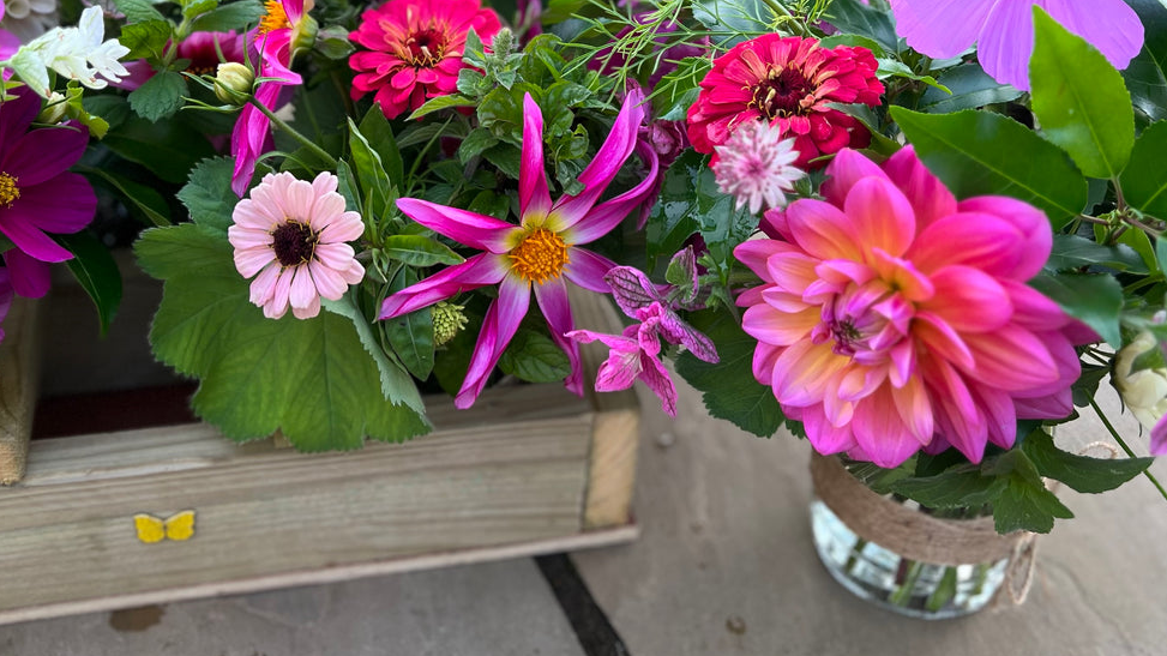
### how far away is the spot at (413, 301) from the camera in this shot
around 0.534 meters

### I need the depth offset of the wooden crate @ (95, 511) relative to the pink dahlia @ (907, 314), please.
around 0.125 meters

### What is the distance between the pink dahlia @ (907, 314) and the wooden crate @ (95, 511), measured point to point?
around 0.296 meters

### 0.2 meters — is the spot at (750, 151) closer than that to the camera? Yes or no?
no

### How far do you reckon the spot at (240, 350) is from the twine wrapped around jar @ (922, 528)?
around 0.247 meters

